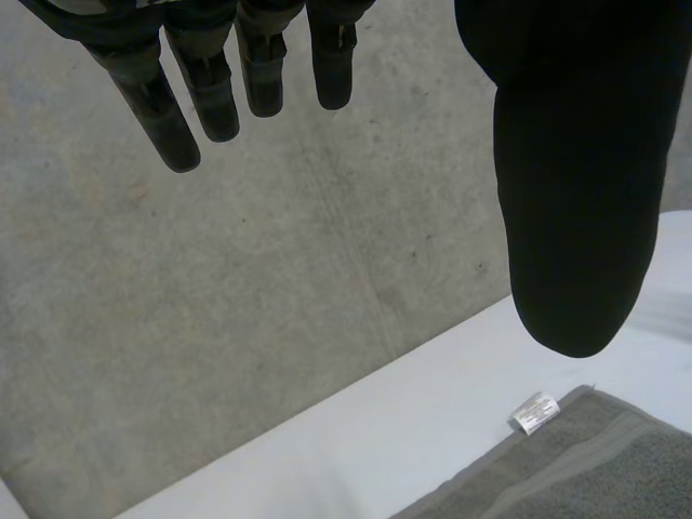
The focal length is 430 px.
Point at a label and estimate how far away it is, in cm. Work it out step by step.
Position in the image: (535, 411)
Endpoints: (525, 401), (544, 423)
Span in the image = sqrt((544 - 525)**2 + (423 - 401)**2) = 29 px
True span ~ 3.2 cm
Distance = focal length * true span / span in the image = 430 * 3.2 / 29 = 47.4 cm
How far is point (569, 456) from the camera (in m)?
0.396
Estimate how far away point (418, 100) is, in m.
0.696
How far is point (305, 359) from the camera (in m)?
0.681
